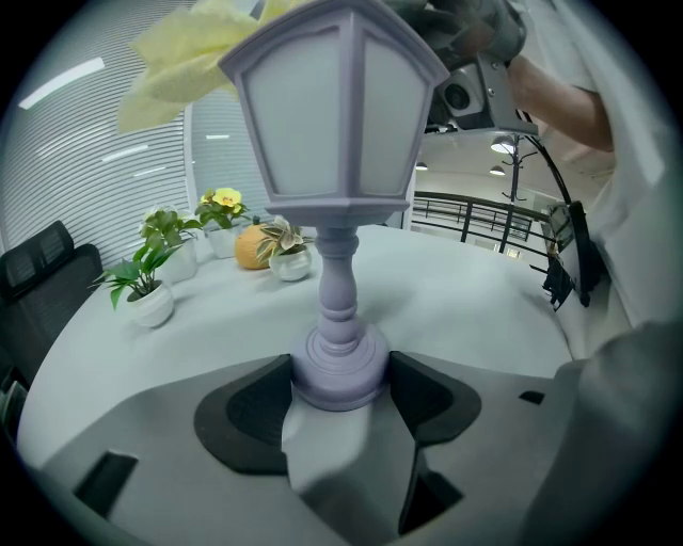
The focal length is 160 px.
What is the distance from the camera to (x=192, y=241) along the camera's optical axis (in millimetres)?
258

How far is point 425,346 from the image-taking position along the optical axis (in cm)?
12.4

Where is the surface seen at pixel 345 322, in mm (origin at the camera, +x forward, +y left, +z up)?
(100, -2, -31)

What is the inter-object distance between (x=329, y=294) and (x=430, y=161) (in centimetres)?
348.8

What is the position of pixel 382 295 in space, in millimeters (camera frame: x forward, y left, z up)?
(194, -51, -27)

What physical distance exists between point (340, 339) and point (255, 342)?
84 millimetres

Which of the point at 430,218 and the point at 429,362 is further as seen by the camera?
the point at 430,218

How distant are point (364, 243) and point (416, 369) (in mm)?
353

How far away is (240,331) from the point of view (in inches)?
5.51

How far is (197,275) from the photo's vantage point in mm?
252

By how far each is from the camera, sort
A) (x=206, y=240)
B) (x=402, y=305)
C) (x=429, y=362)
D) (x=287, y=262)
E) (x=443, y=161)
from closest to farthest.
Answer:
1. (x=429, y=362)
2. (x=402, y=305)
3. (x=287, y=262)
4. (x=206, y=240)
5. (x=443, y=161)

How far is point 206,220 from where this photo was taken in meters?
0.269

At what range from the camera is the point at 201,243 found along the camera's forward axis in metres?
0.493

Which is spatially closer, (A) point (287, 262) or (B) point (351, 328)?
(B) point (351, 328)

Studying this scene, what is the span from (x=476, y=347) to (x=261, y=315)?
21.7 cm

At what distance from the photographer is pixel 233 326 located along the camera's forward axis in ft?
0.476

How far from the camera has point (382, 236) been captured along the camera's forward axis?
46.9 cm

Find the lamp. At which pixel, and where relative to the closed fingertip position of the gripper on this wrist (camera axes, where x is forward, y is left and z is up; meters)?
[338, 192], offset (-0.060, 0.009, 0.080)
